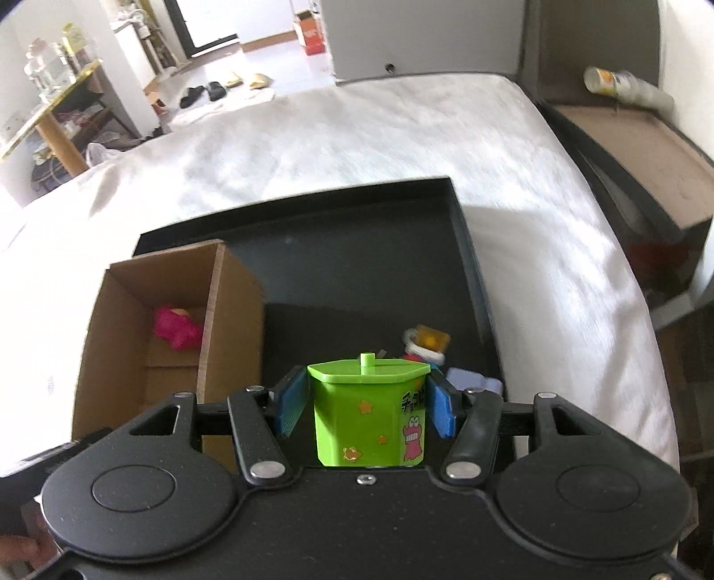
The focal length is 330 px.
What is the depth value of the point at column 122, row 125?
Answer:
It's 119.4 centimetres away.
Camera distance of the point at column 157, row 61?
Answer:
Depth: 194.3 centimetres.
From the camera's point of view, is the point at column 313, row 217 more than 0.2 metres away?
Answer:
yes
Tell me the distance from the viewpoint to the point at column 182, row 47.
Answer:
207.9 centimetres.
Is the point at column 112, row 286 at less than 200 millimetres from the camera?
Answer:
no
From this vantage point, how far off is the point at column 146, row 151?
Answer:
Its depth is about 55.0 centimetres.
